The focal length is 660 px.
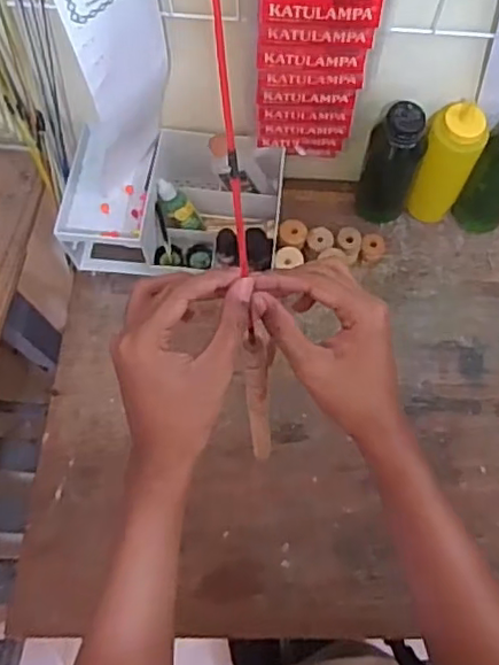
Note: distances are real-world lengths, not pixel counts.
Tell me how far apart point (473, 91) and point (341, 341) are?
372 millimetres

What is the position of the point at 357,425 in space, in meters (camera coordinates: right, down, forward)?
(0.072, 0.055, 0.440)

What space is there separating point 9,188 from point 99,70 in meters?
0.281

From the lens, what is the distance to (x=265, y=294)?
1.449 ft

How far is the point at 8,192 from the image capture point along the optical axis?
72.8 centimetres

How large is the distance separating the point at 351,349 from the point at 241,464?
1.012 ft

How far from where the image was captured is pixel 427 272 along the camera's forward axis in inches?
30.94

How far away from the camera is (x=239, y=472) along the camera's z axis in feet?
2.320

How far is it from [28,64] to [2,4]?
0.065 metres

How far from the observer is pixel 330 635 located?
0.692m

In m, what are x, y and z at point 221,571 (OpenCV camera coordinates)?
(-0.020, 0.216, 0.691)

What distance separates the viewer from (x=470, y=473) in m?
0.723

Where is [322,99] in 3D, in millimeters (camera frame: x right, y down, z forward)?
(74, -234, 624)

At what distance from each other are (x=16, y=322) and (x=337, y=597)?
1.532 feet

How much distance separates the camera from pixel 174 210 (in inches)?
29.77

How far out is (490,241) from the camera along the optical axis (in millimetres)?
792

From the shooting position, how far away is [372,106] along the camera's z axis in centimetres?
65.9
